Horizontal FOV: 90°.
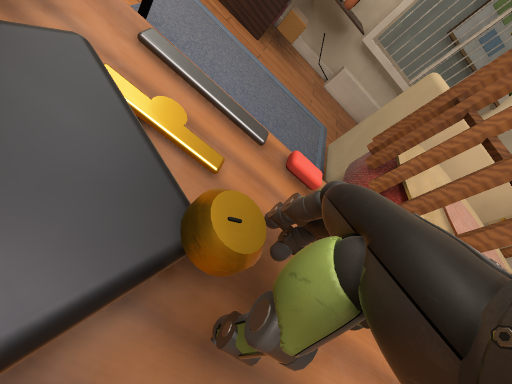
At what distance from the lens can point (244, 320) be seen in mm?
115

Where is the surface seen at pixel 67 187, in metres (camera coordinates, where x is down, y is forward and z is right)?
(-0.002, 0.101, -0.074)

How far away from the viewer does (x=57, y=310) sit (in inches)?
3.27

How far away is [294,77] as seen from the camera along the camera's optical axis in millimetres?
2725

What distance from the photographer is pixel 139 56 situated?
234 millimetres

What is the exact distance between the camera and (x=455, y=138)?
72.4cm

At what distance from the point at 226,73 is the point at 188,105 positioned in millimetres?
1779

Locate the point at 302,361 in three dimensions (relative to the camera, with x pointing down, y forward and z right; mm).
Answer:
(64, 96, 17)

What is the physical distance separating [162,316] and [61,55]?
146 millimetres

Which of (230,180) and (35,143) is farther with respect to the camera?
(230,180)

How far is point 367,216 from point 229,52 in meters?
2.240

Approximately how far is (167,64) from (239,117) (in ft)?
0.280

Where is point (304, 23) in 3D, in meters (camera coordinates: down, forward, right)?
(-1.638, 2.492, 0.471)

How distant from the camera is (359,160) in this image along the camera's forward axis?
1.177 m

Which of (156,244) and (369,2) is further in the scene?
(369,2)

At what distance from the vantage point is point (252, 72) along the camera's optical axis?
2115 millimetres

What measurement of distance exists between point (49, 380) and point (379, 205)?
15.3 centimetres

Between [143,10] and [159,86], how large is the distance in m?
1.285

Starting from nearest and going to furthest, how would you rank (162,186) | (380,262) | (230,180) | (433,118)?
(380,262), (162,186), (230,180), (433,118)

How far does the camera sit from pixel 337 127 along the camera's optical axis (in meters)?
2.854

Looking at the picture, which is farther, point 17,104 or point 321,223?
point 321,223

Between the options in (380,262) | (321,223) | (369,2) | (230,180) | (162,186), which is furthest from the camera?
(369,2)

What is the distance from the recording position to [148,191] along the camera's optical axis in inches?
4.80
